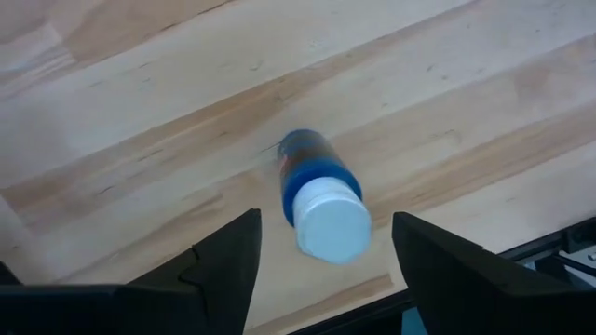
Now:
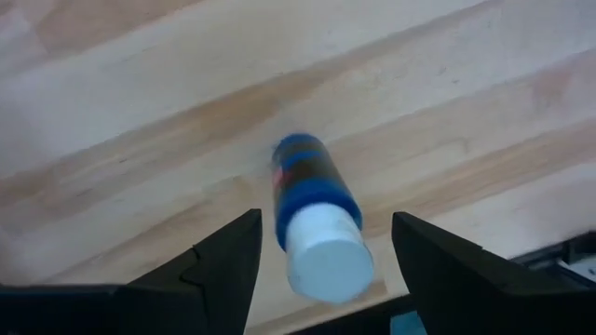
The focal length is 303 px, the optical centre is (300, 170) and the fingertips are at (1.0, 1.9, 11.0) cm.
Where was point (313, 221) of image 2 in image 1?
[316, 188]
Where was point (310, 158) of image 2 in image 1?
[312, 145]
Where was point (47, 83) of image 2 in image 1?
[72, 89]
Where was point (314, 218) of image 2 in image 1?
[317, 186]
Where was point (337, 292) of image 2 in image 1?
[338, 251]
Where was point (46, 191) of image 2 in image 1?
[66, 190]
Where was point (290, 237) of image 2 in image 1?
[296, 209]
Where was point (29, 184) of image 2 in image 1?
[51, 184]
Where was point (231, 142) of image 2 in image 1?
[239, 140]
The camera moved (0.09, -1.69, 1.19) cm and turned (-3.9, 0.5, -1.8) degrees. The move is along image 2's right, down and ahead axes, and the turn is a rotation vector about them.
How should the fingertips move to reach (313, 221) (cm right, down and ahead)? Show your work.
Match in image 1: (316, 188)
Lens distortion: small
Corrected for the turn = (316, 188) rotated by (3.9, -0.5, 1.8) degrees = (313, 168)
Disparity in y = 168 − 221 = -53 px
Pixels from centre = 168 − 170 = -2 px
Depth = (focal length × move down − pixels from centre × move ahead) ÷ disparity = (303 × (-1.69) − (-2) × 1.19) ÷ (-53) = (-512.07 − (-2.38)) ÷ (-53) = -509.69 ÷ (-53) = 9.6 cm
Right of the camera = (x − centre x) × depth ÷ focal length = (313 − 300) × 9.6 ÷ 303 = 0.4 cm
Down from the camera = (y − centre y) × depth ÷ focal length = (221 − 170) × 9.6 ÷ 303 = 1.6 cm
From the fingertips = (right, down, depth) − fingertips = (0.4, 1.6, 9.6) − (1.0, 1.9, 11.0) = (-0.6, -0.3, -1.4) cm
Between the fingers? yes
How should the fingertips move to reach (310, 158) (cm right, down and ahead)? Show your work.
Match in image 1: (312, 145)
Lens distortion: small
Corrected for the turn = (312, 145) rotated by (3.9, -0.5, 1.8) degrees = (311, 124)
Disparity in y = 124 − 158 = -34 px
Pixels from centre = 124 − 170 = -46 px
Depth = (focal length × move down − pixels from centre × move ahead) ÷ disparity = (303 × (-1.69) − (-46) × 1.19) ÷ (-34) = (-512.07 − (-54.74)) ÷ (-34) = -457.33 ÷ (-34) = 13.5 cm
Right of the camera = (x − centre x) × depth ÷ focal length = (310 − 300) × 13.5 ÷ 303 = 0.4 cm
Down from the camera = (y − centre y) × depth ÷ focal length = (158 − 170) × 13.5 ÷ 303 = -0.5 cm
From the fingertips = (right, down, depth) − fingertips = (0.4, -0.5, 13.5) − (1.0, 1.9, 11.0) = (-0.6, -2.4, 2.5) cm
Between the fingers? no
